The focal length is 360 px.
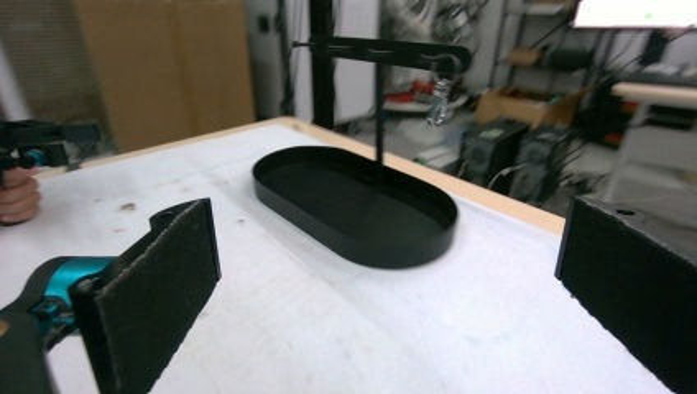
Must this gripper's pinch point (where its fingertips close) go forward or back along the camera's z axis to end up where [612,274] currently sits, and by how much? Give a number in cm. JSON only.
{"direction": "back", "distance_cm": 3.5}

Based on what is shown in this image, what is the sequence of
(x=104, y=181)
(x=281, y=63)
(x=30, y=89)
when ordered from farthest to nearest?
1. (x=281, y=63)
2. (x=30, y=89)
3. (x=104, y=181)

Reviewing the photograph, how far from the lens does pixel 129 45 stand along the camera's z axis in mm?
1666

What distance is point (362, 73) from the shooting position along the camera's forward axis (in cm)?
216.7

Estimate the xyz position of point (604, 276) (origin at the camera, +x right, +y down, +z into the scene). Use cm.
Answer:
(5.8, 1.8, 8.0)

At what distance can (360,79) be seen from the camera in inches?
85.71

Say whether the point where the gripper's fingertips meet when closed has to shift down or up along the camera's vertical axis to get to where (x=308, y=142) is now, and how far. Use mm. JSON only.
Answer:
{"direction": "up", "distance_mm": 106}

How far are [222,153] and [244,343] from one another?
0.412 meters

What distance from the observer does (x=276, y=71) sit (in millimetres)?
2346

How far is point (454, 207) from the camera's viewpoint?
40.3 cm

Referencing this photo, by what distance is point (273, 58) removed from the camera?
2.332 metres

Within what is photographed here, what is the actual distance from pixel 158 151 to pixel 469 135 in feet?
4.517

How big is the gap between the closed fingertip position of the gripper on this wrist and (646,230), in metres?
0.066

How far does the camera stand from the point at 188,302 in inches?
3.03

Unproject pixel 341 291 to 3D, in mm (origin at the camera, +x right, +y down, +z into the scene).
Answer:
(-6, 85, 321)

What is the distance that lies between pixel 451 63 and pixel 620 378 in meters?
0.280

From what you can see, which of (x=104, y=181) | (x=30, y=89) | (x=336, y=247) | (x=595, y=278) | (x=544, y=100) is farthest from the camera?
(x=544, y=100)

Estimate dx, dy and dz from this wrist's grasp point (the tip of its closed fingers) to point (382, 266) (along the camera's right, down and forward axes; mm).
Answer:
(24, 61, 233)

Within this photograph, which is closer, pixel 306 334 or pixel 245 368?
pixel 245 368

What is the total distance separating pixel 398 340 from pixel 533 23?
354.0 centimetres

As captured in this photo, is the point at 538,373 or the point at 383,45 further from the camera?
the point at 383,45

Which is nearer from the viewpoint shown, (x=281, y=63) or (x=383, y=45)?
(x=383, y=45)

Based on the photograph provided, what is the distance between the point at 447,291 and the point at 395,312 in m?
0.056

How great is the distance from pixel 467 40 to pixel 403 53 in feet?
11.665

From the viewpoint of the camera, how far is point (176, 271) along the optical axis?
0.073 meters

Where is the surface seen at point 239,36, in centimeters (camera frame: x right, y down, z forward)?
(-61.8, -90.8, 202.2)

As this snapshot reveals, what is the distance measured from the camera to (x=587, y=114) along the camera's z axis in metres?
2.651
